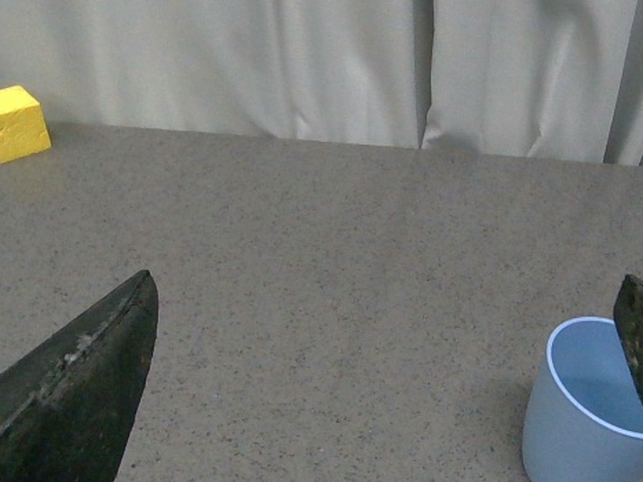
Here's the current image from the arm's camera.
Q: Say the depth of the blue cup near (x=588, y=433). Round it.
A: 0.28 m
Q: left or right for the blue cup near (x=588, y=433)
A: Right
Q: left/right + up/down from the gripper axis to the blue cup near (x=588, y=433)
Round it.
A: Right: 0.12 m, then down: 0.17 m
